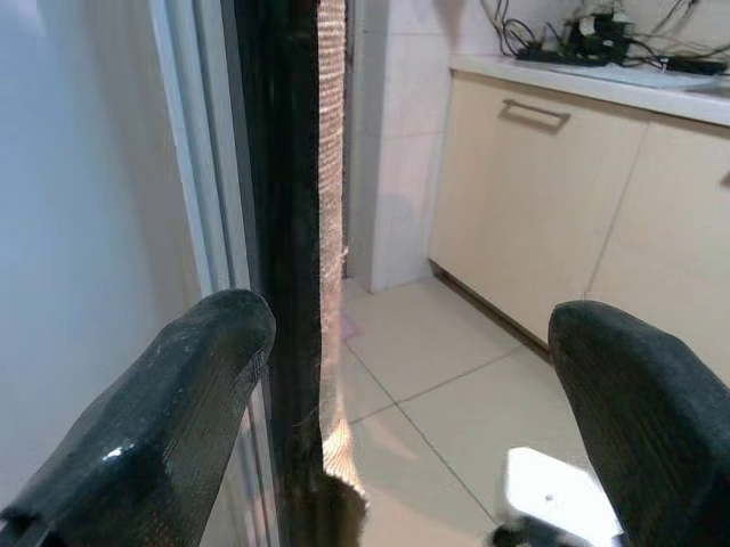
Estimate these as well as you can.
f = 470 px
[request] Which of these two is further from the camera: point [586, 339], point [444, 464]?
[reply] point [444, 464]
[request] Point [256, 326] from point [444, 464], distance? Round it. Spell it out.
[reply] ninety-nine centimetres
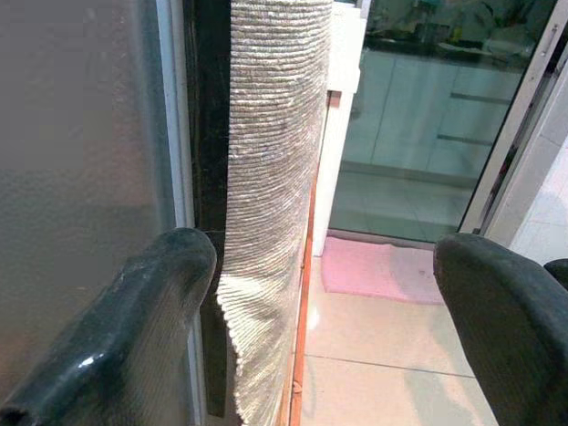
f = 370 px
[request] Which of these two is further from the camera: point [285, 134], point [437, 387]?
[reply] point [437, 387]
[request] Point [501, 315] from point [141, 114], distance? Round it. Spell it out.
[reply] eleven centimetres
